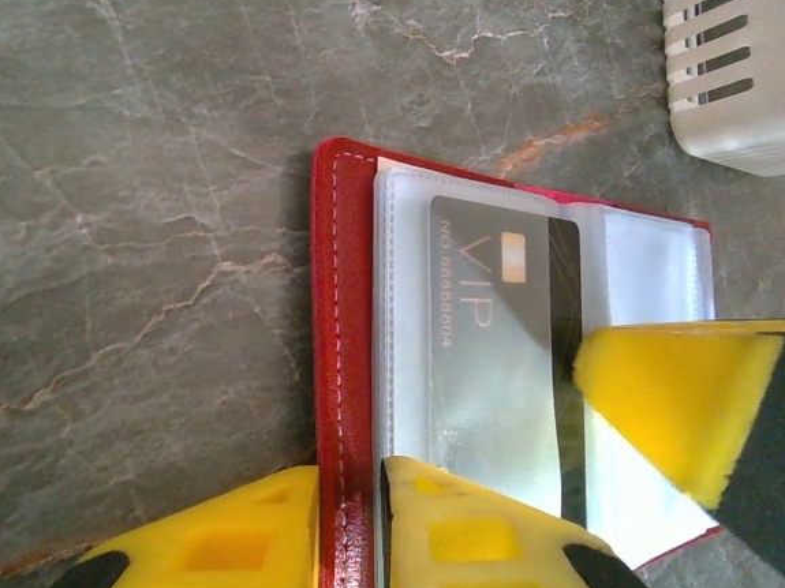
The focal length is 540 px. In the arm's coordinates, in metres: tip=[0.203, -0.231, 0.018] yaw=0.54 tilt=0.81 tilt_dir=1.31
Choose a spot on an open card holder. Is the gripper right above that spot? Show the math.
Open card holder: at (339, 370)
Where the gripper would land: (353, 485)
Gap right in the picture ≈ -0.003 m
Gap up in the picture ≈ 0.020 m
Picture right, in the arm's axes = (cos(yaw), sin(yaw)) = (cos(0.54), sin(0.54)) = (0.858, 0.514)
Picture up, in the arm's axes = (-sin(yaw), cos(yaw)) = (-0.514, 0.858)
Move = gap right × picture right + gap up × picture up = -0.003 × (0.858, 0.514) + 0.020 × (-0.514, 0.858) = (-0.013, 0.016) m
Goal = tip + move = (0.203, -0.231) + (-0.013, 0.016) = (0.190, -0.215) m
Distance to move = √((-0.013)² + 0.016²) = 0.021 m
Lined up (within 0.02 m)? 0.021 ≥ 0.02, so no
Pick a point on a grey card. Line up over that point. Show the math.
Grey card: at (489, 356)
Where the gripper would land: (353, 485)
Gap right in the picture ≈ 0.033 m
Gap up in the picture ≈ 0.021 m
Picture right, in the arm's axes = (cos(yaw), sin(yaw)) = (cos(0.54), sin(0.54)) = (0.858, 0.514)
Picture up, in the arm's axes = (-sin(yaw), cos(yaw)) = (-0.514, 0.858)
Move = gap right × picture right + gap up × picture up = 0.033 × (0.858, 0.514) + 0.021 × (-0.514, 0.858) = (0.018, 0.035) m
Goal = tip + move = (0.203, -0.231) + (0.018, 0.035) = (0.221, -0.196) m
Distance to move = √(0.018² + 0.035²) = 0.039 m
Lined up before the move (within 0.02 m)? 0.039 ≥ 0.02, so no
